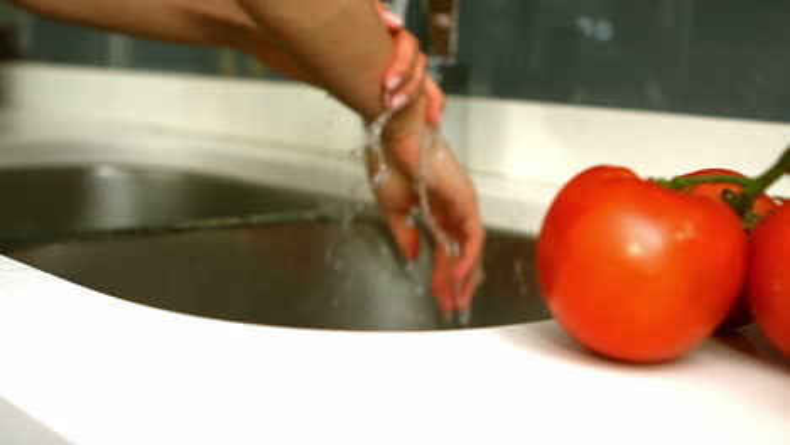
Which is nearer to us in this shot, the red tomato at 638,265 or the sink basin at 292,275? The red tomato
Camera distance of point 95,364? Roughly 53.7 centimetres
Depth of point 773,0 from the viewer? Roughly 82.3 centimetres
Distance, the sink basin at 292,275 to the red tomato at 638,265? Roughly 42.1 centimetres
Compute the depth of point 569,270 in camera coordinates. Roughly 54.1 centimetres
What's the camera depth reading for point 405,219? Roughly 88.4 centimetres
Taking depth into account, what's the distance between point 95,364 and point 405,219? Roughly 37.1 centimetres
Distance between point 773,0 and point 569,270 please Roughly 35.2 centimetres
